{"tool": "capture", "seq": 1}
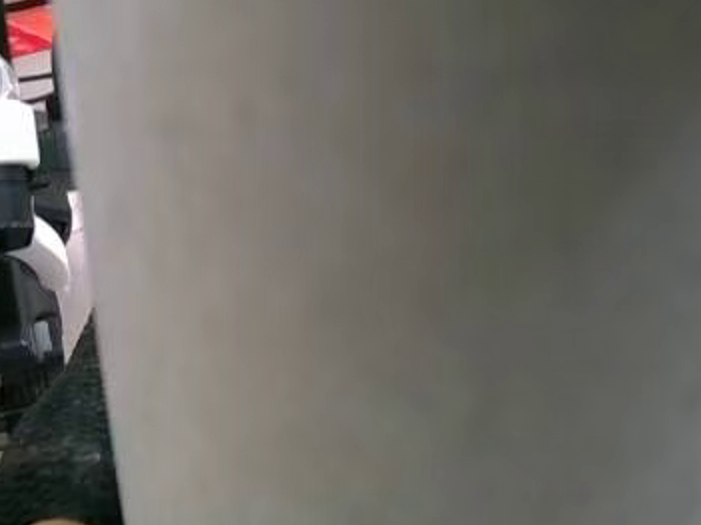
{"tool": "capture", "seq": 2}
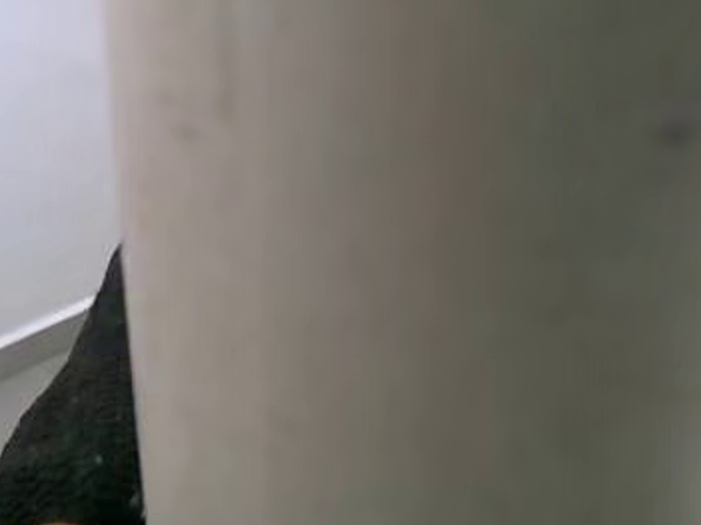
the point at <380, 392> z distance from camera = 5.9 cm.
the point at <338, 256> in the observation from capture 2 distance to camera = 5.5 cm.
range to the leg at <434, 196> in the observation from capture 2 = 5.3 cm.
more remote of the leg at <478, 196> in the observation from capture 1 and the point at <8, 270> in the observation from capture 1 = The point at <8, 270> in the observation from capture 1.
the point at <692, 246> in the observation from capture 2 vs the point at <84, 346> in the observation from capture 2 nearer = The point at <692, 246> in the observation from capture 2.
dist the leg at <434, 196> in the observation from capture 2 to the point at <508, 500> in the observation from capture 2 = 2.5 cm.
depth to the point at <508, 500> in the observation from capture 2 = 6.3 cm.
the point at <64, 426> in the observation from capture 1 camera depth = 7.0 cm.
